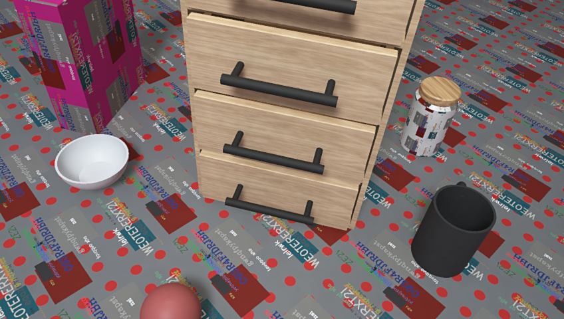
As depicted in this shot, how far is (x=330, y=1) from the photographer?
353 mm

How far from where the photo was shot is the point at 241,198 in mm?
610

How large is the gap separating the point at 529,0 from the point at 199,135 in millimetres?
1072

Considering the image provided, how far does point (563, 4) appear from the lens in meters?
1.180

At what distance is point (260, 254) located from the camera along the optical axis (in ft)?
1.900

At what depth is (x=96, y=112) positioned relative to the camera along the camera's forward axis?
69.2 centimetres

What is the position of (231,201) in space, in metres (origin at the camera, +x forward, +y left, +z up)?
(0.567, 0.065, -0.054)

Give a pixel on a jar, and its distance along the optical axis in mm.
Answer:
(429, 115), 665 mm

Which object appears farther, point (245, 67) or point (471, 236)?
point (471, 236)

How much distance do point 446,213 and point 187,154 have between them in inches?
15.38

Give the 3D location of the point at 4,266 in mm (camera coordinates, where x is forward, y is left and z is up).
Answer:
(543, 339, -131)

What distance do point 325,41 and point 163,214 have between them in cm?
33.9

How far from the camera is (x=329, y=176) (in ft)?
1.771

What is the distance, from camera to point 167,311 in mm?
452

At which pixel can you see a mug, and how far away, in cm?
(447, 240), 52.5 cm

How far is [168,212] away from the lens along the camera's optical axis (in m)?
0.617

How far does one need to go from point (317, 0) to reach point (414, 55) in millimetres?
656

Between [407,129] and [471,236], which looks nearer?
[471,236]

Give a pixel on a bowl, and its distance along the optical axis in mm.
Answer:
(92, 161), 666 mm

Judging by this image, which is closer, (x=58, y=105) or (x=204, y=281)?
(x=204, y=281)
